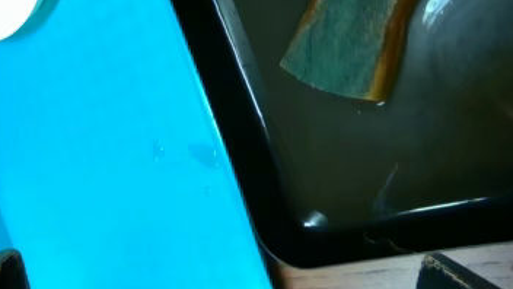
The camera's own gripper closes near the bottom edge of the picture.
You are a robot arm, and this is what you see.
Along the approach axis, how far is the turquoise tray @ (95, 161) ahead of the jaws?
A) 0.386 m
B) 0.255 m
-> B) 0.255 m
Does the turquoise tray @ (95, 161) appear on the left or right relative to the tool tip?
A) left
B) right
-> A) left
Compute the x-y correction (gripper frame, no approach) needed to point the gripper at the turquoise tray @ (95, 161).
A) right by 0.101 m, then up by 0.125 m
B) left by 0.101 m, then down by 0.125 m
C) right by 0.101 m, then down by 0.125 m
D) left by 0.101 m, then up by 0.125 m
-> B) left by 0.101 m, then down by 0.125 m
